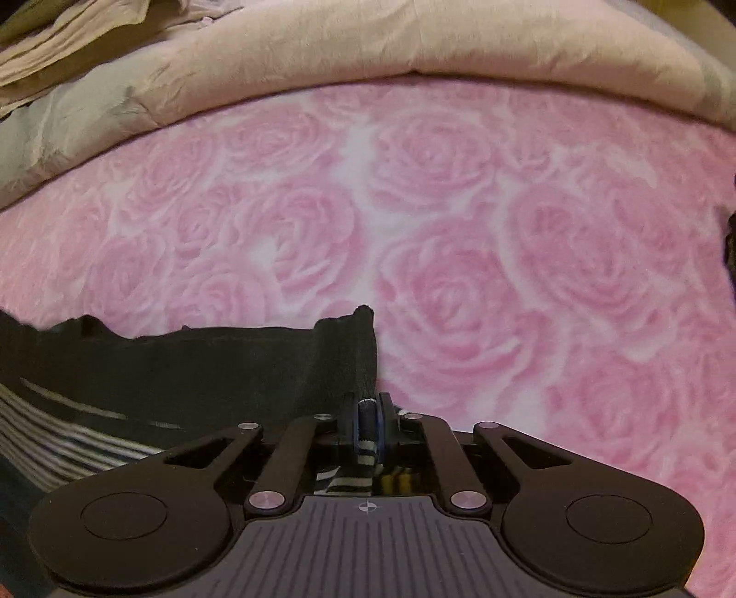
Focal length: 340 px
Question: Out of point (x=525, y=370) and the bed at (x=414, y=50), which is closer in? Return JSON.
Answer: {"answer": "point (x=525, y=370)"}

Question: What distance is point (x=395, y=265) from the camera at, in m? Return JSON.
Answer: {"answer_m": 0.26}

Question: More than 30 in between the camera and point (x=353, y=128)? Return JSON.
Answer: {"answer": false}

